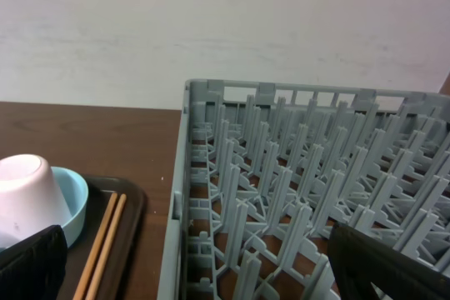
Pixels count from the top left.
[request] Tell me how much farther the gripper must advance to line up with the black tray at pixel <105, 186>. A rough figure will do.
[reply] 241 millimeters
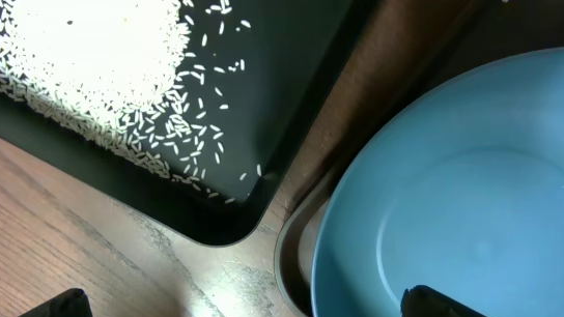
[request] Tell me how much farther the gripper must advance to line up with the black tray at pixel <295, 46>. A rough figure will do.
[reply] 129 millimeters
